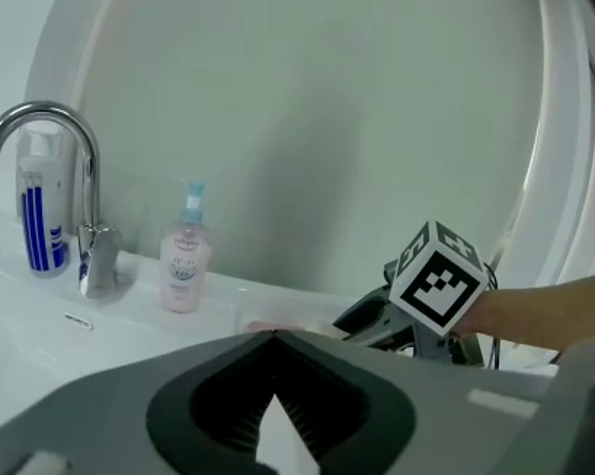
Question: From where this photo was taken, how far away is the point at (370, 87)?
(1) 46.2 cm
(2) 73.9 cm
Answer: (1) 46.2 cm

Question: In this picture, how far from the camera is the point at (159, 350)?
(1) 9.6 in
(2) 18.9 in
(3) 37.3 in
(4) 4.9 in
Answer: (1) 9.6 in

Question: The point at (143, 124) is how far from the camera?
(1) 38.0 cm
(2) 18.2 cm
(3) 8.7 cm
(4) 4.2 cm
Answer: (1) 38.0 cm

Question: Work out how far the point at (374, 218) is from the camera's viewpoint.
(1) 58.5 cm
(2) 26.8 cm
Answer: (1) 58.5 cm

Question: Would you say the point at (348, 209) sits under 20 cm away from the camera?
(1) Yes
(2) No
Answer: (2) No

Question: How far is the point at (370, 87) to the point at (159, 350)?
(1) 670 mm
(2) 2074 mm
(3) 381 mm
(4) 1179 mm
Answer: (1) 670 mm

